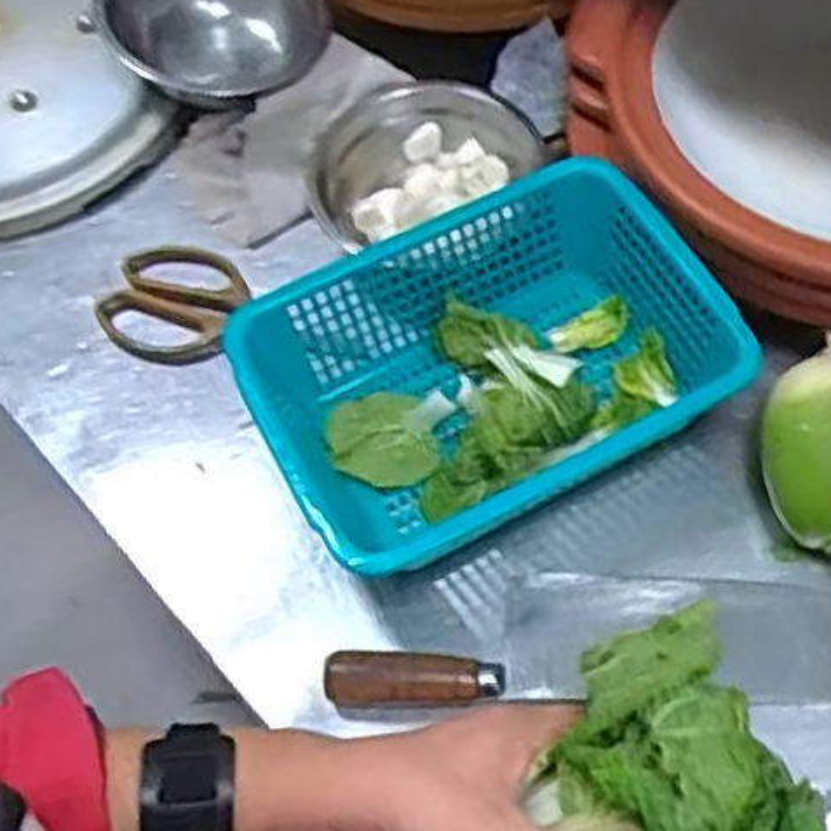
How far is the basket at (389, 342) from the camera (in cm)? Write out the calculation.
Endpoints: (279, 474), (695, 253)
Real span ≈ 31.1 cm
Span in the image = sqrt((695 - 279)^2 + (474 - 253)^2) = 471 px
Focal length ≈ 1120 px
Distance from the camera = focal length * real span / span in the image = 1120 * 31.1 / 471 = 74.0 cm
